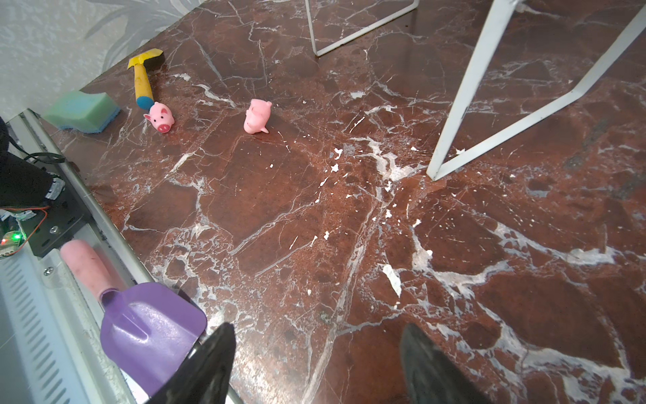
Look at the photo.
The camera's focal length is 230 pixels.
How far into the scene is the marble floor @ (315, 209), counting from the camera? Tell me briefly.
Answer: Around 25.5 cm.
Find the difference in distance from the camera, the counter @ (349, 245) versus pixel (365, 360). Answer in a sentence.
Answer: It's 4.6 cm farther away.
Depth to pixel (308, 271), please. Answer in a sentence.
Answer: It's roughly 22.5 cm from the lens.
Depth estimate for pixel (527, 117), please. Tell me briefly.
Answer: About 26.0 cm.
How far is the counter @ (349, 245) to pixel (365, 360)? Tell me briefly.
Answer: Roughly 9.2 cm in a straight line.
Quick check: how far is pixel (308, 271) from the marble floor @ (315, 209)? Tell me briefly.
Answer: 6.4 cm or so.
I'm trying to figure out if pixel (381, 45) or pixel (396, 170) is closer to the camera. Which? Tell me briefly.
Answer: Pixel (396, 170), I think.
